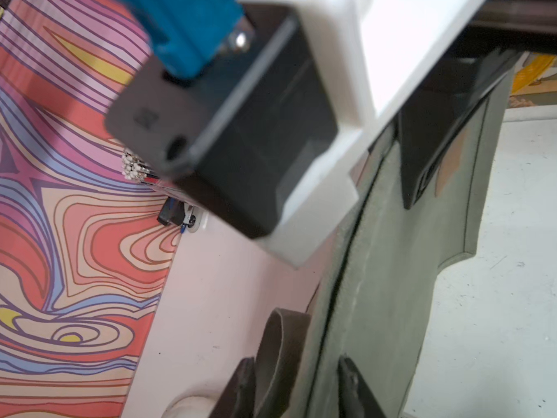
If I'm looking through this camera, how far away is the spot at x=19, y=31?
18.1 in
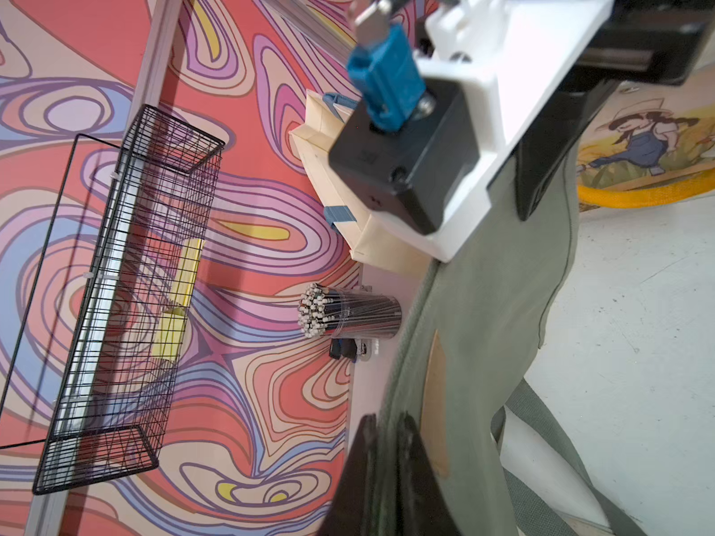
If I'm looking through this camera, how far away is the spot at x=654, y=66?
3.6 in
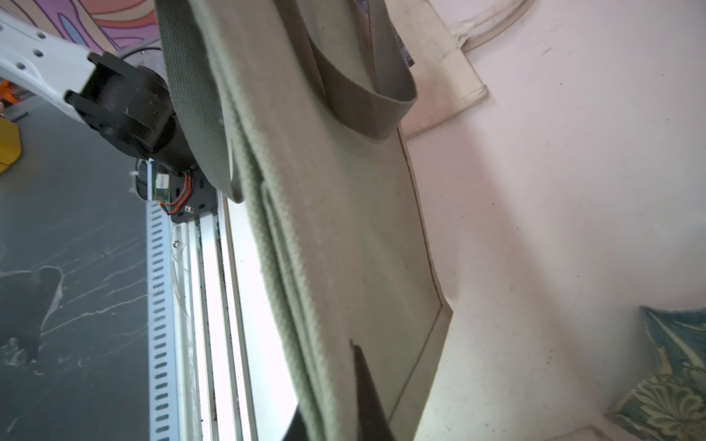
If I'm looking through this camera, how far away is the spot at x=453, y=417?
9.8 in
